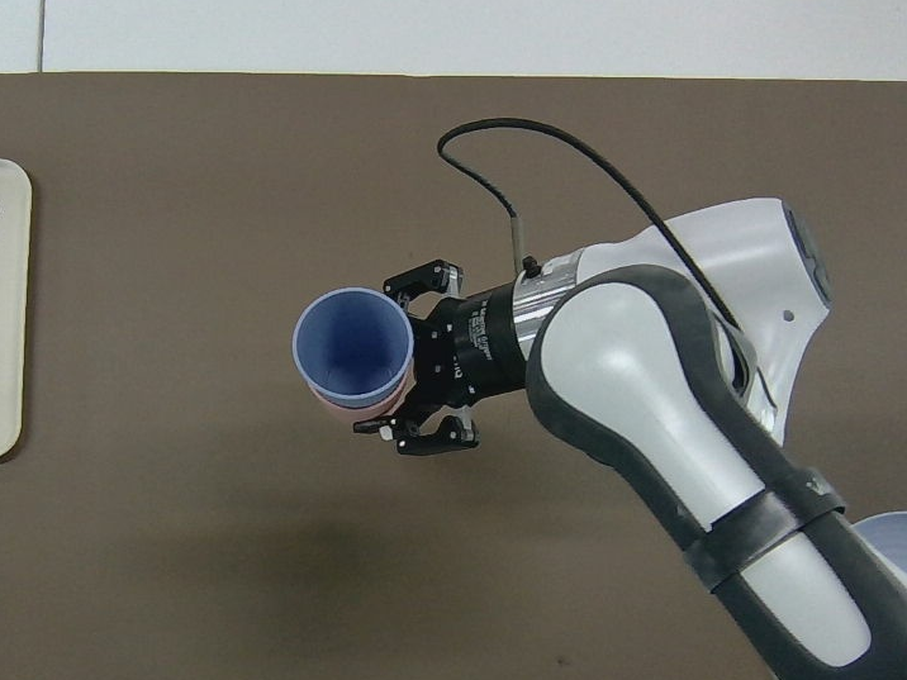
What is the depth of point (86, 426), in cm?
86.1
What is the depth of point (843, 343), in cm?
87.4
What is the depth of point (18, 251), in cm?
87.3
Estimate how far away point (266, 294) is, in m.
0.879
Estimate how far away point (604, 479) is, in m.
0.853
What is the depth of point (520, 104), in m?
0.896
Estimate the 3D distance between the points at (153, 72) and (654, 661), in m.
0.779
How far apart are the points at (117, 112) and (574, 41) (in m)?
0.482
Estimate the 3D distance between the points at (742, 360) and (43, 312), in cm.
68.9
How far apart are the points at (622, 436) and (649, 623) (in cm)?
48.6
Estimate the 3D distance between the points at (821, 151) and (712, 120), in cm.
11.5
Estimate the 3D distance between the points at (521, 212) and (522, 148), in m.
0.066
